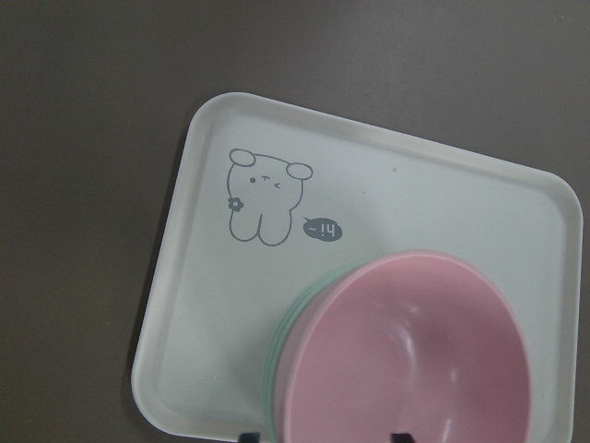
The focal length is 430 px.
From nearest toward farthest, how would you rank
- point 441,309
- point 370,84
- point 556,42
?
point 441,309 < point 370,84 < point 556,42

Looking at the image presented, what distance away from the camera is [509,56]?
357mm

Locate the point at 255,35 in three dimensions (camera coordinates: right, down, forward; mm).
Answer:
(-29, -138, 314)

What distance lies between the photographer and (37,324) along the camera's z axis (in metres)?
0.26

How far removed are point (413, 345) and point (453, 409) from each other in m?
0.05

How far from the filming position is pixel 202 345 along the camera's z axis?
0.27 meters

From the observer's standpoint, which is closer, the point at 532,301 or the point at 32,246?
the point at 32,246

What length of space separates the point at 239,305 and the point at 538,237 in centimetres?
23.8

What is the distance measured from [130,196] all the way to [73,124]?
6.0 centimetres

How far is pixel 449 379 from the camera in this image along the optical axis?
0.951 ft

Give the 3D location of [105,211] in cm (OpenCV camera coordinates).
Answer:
(-12.1, -0.8, 27.4)

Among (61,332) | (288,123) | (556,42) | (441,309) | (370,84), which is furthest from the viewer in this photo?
(556,42)

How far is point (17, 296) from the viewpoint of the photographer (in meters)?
0.26

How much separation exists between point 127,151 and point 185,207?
0.05m

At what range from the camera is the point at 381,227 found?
1.016 feet

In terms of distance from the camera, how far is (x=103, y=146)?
0.919ft

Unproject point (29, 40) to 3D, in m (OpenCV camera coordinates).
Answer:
(-0.175, -0.121, 0.281)

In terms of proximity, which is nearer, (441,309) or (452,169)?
(441,309)

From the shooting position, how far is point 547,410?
314 mm

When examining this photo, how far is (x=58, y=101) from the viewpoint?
27.9 cm

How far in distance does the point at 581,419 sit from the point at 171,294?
31.4 cm

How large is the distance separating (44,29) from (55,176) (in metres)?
0.10

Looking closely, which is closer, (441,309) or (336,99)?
(441,309)
